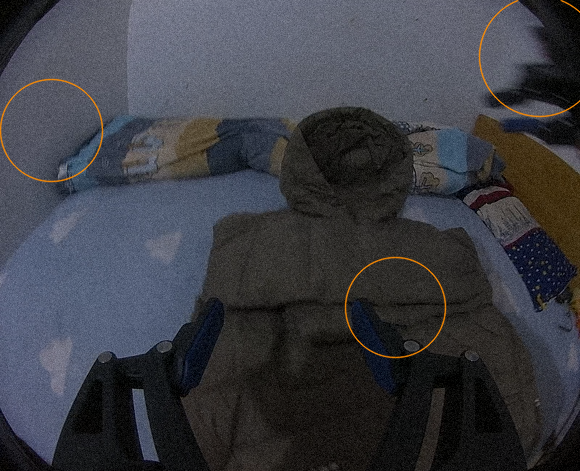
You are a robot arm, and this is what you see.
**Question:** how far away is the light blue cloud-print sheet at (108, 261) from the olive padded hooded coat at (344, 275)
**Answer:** About 0.399 m.

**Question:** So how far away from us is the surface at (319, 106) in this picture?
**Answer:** Close to 0.859 m.

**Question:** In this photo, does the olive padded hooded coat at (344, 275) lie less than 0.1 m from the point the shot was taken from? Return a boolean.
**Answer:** false

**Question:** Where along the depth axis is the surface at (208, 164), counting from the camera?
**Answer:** I'd estimate 0.542 m.

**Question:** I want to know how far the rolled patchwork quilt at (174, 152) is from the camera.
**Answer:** About 0.515 m from the camera.

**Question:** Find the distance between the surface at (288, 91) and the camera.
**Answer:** It's about 0.810 m away.

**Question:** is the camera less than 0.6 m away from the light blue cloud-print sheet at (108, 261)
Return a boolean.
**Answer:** true

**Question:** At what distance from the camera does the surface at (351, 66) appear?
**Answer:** About 0.722 m from the camera.

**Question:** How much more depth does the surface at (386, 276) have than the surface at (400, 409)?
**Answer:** Roughly 0.192 m.

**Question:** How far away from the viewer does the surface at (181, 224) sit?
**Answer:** I'd estimate 0.410 m.

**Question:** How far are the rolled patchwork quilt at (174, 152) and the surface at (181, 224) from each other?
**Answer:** It comes to 0.254 m.

